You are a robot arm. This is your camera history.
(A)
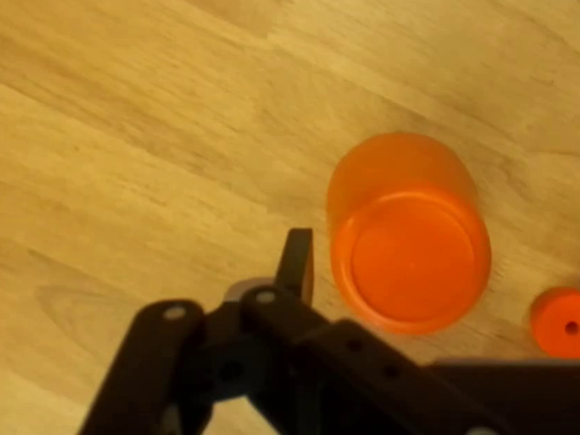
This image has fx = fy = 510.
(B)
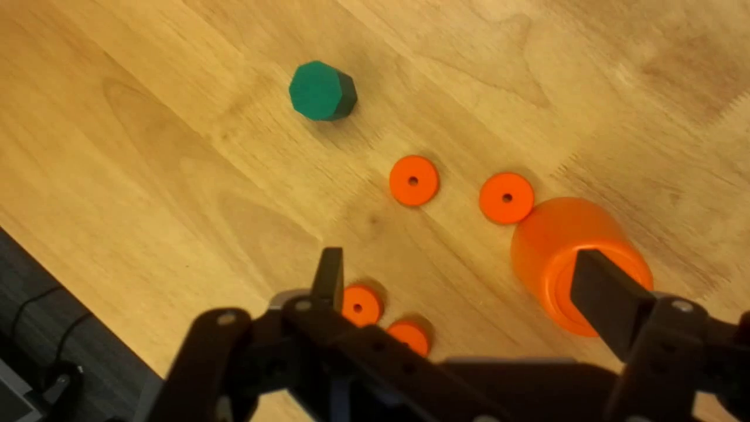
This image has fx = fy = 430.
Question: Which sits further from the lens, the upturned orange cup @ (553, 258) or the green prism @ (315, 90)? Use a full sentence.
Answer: Between the green prism @ (315, 90) and the upturned orange cup @ (553, 258), the greater distance from the camera belongs to the green prism.

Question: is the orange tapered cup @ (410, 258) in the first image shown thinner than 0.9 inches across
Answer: No

